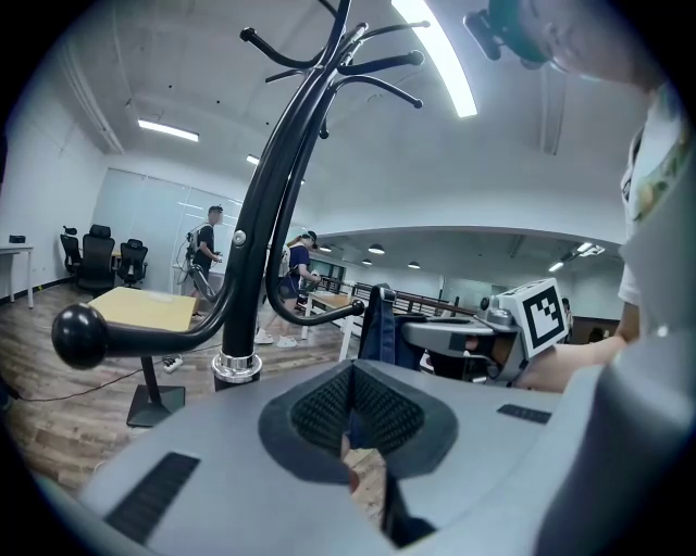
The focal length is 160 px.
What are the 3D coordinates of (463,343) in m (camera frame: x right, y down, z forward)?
(0.119, 0.069, 0.144)

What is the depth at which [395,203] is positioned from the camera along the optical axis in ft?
8.805

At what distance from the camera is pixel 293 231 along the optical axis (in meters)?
4.314

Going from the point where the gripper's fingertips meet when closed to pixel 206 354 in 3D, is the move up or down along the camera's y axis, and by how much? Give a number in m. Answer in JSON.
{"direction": "down", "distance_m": 0.776}

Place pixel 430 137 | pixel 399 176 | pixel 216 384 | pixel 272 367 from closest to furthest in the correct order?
pixel 216 384, pixel 272 367, pixel 430 137, pixel 399 176

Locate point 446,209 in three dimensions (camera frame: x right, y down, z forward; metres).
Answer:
(1.420, -1.000, 2.089)

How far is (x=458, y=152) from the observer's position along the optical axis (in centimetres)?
176.0

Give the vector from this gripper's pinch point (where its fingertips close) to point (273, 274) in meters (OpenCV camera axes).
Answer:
(-0.080, -0.056, 0.039)

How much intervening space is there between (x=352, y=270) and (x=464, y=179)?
4019 millimetres

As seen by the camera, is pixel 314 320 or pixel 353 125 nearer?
pixel 314 320

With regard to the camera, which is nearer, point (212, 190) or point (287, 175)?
point (287, 175)

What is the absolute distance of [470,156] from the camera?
1.675 m

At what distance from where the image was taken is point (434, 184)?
2.159 meters

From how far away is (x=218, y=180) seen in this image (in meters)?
2.772

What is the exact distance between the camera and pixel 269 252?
145 millimetres

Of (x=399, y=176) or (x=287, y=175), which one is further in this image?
(x=399, y=176)

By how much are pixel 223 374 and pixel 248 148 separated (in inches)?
177.79

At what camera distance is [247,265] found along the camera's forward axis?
125 mm

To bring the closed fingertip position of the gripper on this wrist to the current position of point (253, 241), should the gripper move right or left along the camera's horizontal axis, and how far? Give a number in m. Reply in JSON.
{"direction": "left", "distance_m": 0.088}

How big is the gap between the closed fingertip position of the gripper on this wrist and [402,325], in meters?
0.098

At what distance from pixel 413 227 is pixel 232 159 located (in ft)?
14.085

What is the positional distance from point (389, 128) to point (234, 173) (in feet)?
11.422

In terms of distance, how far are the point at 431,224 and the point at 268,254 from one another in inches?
103.11

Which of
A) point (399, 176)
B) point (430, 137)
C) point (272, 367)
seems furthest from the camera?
point (399, 176)

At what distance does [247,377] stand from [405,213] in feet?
9.535

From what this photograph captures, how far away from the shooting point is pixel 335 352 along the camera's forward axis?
7.452ft

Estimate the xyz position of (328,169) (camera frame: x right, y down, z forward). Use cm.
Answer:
(-45.3, -243.2, 330.2)
